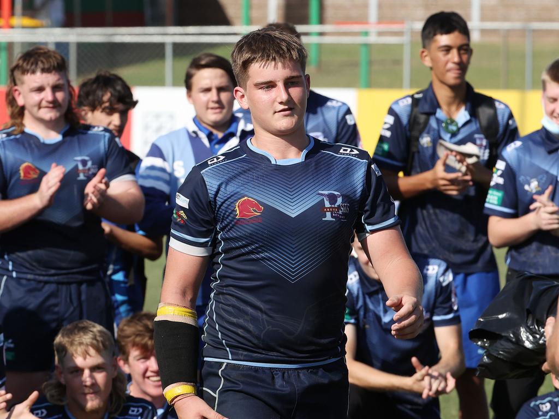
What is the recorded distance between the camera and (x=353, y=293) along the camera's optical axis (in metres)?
10.00

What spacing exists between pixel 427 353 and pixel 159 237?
2669mm

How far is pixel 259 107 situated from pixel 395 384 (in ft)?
9.26

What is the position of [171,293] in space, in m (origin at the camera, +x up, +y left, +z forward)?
(-0.33, 0.42, 6.65)

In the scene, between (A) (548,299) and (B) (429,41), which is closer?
(A) (548,299)

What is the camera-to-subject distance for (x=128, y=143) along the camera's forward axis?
2878 cm

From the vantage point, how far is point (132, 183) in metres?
10.5

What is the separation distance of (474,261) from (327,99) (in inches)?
58.5

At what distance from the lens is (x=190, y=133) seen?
11.2m

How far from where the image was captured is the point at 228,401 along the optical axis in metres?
6.52

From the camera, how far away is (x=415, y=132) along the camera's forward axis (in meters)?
11.5

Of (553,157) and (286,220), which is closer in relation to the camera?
(286,220)

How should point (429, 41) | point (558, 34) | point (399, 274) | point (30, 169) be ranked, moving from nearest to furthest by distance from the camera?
1. point (399, 274)
2. point (30, 169)
3. point (429, 41)
4. point (558, 34)

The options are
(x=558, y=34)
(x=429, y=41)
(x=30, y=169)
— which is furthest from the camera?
(x=558, y=34)

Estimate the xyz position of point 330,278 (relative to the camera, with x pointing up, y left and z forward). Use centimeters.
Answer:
(-27, -20, 672)

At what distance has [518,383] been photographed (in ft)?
35.0

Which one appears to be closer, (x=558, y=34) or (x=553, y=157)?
(x=553, y=157)

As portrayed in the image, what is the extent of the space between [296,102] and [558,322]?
1.36 metres

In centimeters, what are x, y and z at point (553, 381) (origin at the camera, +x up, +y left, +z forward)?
(-79, -126, 787)

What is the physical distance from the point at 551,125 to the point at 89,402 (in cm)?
323

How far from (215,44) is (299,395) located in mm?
49642

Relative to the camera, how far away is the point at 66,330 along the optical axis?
31.4 feet

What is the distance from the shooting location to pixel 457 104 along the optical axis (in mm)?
11648
